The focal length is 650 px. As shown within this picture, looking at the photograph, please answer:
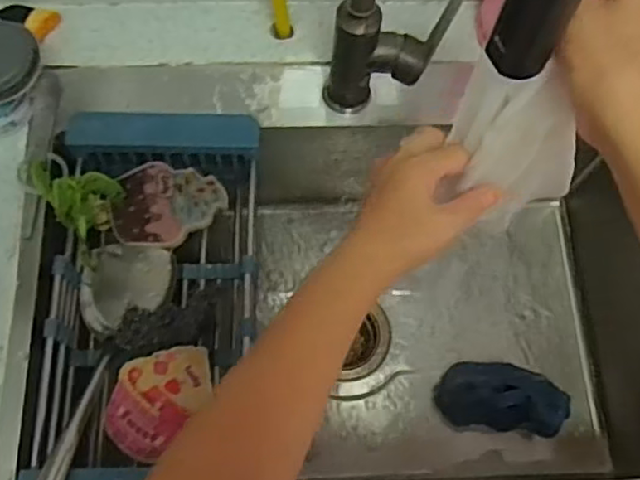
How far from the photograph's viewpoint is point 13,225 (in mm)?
626

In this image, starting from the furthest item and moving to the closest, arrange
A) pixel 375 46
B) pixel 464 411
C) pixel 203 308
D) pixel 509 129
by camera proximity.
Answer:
1. pixel 464 411
2. pixel 203 308
3. pixel 375 46
4. pixel 509 129

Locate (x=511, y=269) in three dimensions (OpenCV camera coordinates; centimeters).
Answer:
(24.5, 3.7, 84.1)

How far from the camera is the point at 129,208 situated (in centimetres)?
68.4

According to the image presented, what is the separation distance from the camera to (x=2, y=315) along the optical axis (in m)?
0.597

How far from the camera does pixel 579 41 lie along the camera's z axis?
0.346 meters

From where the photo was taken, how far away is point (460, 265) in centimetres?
83.4

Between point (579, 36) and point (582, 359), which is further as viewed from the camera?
point (582, 359)

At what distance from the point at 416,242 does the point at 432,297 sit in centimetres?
38.2

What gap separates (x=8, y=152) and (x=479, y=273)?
563 millimetres

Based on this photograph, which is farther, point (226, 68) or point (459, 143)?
point (226, 68)

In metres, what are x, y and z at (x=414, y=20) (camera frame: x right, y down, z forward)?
(0.107, -0.247, 0.737)

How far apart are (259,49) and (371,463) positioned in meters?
0.489

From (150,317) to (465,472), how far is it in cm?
40.8

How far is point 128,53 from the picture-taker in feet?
2.292

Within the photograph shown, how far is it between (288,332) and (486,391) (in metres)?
0.414

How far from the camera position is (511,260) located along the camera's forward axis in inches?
33.33

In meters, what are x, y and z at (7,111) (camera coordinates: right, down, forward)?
(-0.301, -0.124, 0.625)

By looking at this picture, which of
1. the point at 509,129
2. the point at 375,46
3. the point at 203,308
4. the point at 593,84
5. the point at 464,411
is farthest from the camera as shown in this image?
the point at 464,411

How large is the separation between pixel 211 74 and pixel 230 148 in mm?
83

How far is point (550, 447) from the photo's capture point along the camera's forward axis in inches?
29.83

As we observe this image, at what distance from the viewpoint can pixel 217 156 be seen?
0.692 meters

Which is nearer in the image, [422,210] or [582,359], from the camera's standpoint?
[422,210]
